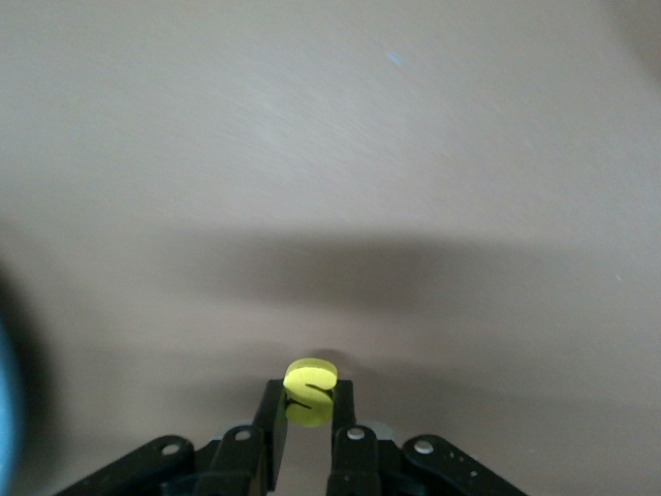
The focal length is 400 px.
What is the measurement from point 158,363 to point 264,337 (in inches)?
2.00

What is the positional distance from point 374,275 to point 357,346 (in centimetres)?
3.3

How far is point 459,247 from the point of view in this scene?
0.556ft

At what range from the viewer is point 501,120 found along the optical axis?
16.2 cm

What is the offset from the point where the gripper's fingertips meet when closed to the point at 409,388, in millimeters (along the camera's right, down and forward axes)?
(44, -2, 15)

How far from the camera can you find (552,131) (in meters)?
0.162

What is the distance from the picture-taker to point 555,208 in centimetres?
16.6

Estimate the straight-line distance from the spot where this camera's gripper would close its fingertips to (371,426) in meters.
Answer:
0.031

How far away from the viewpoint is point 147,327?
179 mm

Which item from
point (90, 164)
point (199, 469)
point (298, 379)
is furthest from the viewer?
point (90, 164)

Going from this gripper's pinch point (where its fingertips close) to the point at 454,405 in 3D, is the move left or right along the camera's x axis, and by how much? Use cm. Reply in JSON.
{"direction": "right", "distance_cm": 6.5}

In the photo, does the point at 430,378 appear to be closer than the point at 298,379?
No

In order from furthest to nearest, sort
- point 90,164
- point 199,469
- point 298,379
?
1. point 90,164
2. point 298,379
3. point 199,469

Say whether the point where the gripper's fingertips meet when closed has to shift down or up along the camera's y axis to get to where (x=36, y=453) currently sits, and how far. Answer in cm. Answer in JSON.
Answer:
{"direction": "down", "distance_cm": 3.2}

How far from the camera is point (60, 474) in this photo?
18.8 cm

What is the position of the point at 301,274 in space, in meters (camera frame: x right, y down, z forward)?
(-0.014, 0.009, 0.173)

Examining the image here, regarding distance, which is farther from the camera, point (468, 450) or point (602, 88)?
point (468, 450)

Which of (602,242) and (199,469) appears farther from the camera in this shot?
(602,242)

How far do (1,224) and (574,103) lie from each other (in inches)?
9.77

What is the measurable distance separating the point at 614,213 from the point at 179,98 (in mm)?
187

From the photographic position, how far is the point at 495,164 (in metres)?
0.164

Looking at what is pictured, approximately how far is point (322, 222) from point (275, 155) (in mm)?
34

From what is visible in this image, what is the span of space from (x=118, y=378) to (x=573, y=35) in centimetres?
24.2

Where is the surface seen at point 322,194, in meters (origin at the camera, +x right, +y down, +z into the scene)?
(-0.005, -0.024, 0.168)

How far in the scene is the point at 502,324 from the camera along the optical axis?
6.82 inches

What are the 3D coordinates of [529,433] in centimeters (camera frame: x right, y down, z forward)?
(8.9, 8.2, 18.0)

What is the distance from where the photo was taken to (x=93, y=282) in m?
0.177
